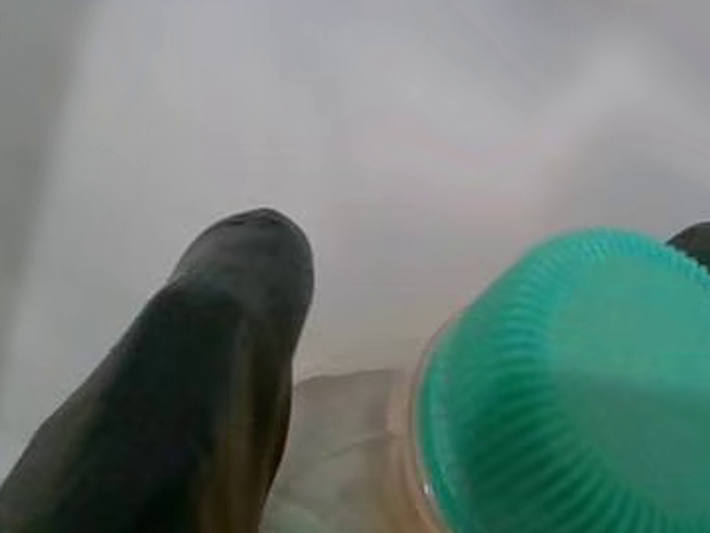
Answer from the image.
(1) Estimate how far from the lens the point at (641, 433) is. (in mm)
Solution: ~63mm
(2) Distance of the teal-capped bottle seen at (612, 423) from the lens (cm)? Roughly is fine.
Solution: ~6cm
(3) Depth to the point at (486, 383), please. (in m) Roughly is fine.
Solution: ~0.07m
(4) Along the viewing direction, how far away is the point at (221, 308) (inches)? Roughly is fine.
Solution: ~3in
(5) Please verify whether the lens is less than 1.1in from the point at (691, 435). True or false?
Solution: False
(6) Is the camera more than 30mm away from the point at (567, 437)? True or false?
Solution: True
